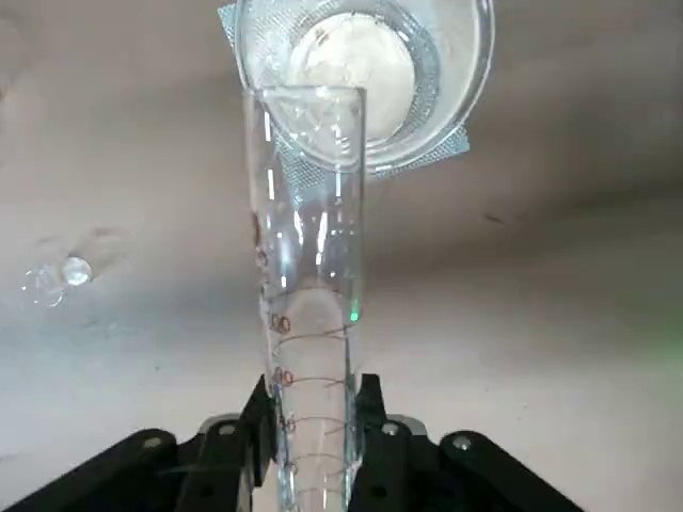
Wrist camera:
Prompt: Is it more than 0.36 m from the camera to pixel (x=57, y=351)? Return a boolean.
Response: True

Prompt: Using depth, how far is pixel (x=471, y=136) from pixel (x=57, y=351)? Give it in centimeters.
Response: Roughly 49.9 cm in a straight line.

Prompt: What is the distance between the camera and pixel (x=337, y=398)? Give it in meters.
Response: Its depth is about 0.123 m.

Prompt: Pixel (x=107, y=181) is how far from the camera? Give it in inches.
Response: Roughly 16.0 in from the viewpoint.

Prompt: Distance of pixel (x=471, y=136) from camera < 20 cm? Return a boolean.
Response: False

